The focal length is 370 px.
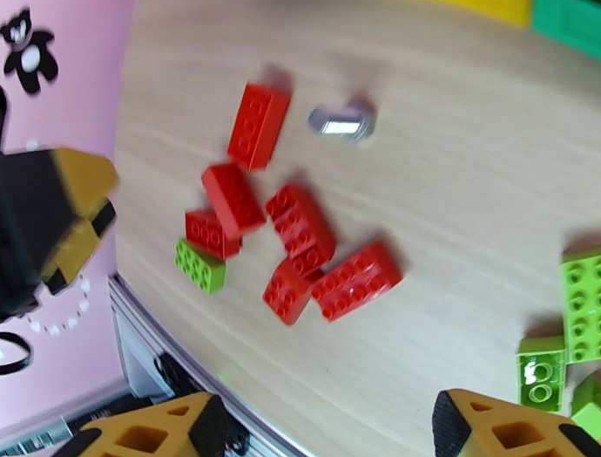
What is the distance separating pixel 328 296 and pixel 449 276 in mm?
88

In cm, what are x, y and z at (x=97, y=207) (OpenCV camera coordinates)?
(-9.4, -1.0, 15.0)

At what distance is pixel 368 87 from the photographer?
22.9 centimetres

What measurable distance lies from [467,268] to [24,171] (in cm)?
24.7

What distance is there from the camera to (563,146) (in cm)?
15.8

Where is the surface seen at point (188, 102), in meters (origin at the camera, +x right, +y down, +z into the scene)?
(-0.120, -0.132, 0.358)

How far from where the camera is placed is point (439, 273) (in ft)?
0.736

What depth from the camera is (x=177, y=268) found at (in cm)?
43.5

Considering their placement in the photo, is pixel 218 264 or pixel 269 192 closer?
pixel 269 192

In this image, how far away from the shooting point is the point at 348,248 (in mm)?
266

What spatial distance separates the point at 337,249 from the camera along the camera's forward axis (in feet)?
0.897

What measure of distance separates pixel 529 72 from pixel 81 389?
924 mm

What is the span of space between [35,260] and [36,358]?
2.133ft

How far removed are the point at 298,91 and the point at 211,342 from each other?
1.006ft

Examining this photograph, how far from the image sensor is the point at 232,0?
292 millimetres

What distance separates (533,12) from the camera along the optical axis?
120 millimetres

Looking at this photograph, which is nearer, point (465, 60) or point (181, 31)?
point (465, 60)

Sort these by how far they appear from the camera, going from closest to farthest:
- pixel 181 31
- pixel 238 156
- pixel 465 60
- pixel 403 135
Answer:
pixel 465 60 < pixel 403 135 < pixel 238 156 < pixel 181 31

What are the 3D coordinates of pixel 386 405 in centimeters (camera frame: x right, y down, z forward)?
(6.9, 14.7, 27.3)

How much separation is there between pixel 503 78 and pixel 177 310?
1.477ft

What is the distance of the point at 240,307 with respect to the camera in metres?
0.366

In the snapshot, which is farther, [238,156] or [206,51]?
[206,51]

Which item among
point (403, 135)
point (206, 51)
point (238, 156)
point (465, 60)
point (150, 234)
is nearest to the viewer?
point (465, 60)
